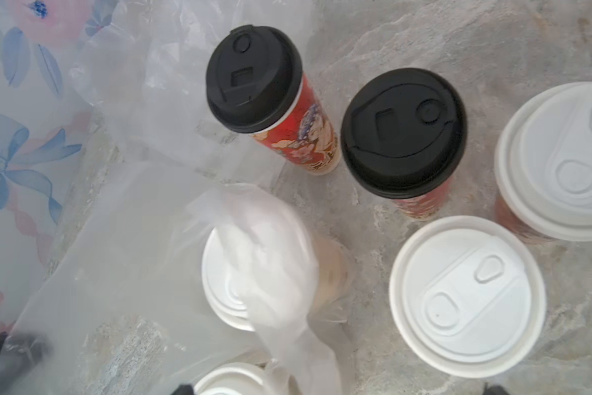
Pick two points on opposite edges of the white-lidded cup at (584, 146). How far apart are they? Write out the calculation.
Actual size ~ 8.5 cm
Edge pixels: (584, 82), (586, 240)
Size in the image = sqrt((586 - 584)**2 + (240 - 82)**2) = 158 px
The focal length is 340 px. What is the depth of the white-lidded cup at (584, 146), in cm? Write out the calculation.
Distance from the camera = focal length * actual size / size in the image = 340 * 8.5 / 158 = 18.3 cm
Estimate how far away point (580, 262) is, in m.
0.335
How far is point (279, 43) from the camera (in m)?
0.280
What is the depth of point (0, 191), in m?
0.551
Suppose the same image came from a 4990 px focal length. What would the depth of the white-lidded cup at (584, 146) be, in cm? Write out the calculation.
Distance from the camera = focal length * actual size / size in the image = 4990 * 8.5 / 158 = 268.4 cm
